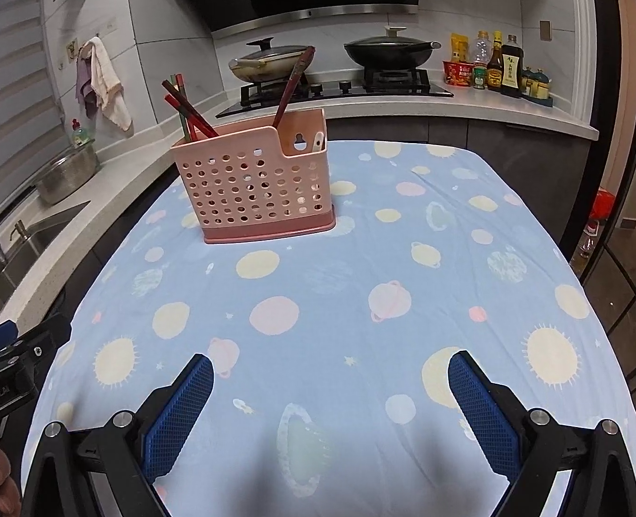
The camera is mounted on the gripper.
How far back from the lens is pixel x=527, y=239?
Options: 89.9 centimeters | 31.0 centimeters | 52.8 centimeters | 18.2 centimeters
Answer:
31.0 centimeters
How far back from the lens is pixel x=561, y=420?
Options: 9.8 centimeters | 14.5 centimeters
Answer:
14.5 centimeters
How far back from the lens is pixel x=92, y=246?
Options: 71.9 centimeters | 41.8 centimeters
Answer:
41.8 centimeters
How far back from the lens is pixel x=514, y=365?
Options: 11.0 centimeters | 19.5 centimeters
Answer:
19.5 centimeters
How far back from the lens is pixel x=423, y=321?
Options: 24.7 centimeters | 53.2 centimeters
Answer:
24.7 centimeters
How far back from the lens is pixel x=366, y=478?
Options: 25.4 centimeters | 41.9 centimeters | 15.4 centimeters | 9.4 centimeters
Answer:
15.4 centimeters
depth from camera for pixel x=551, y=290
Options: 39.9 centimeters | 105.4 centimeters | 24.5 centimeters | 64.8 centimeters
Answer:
24.5 centimeters
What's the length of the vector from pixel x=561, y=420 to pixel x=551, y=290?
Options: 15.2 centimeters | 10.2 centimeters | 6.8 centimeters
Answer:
15.2 centimeters
